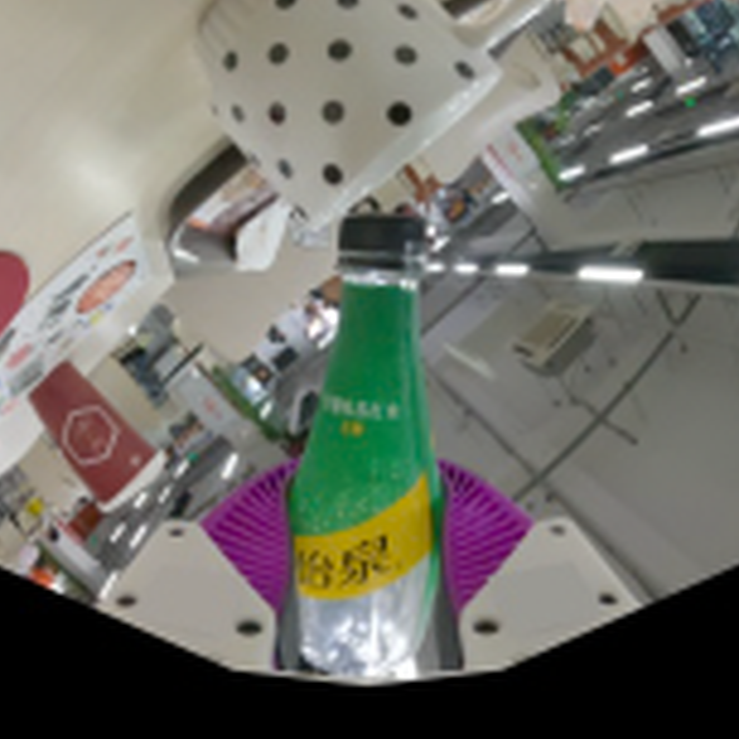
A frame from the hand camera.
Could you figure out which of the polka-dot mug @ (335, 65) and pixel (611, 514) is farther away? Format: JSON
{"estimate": "pixel (611, 514)"}

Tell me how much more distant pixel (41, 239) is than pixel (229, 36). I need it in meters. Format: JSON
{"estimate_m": 0.042}

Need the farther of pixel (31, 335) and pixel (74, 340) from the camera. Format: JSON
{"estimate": "pixel (74, 340)"}

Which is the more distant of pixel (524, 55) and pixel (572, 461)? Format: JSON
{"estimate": "pixel (572, 461)"}

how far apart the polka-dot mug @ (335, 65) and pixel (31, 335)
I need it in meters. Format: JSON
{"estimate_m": 0.244}

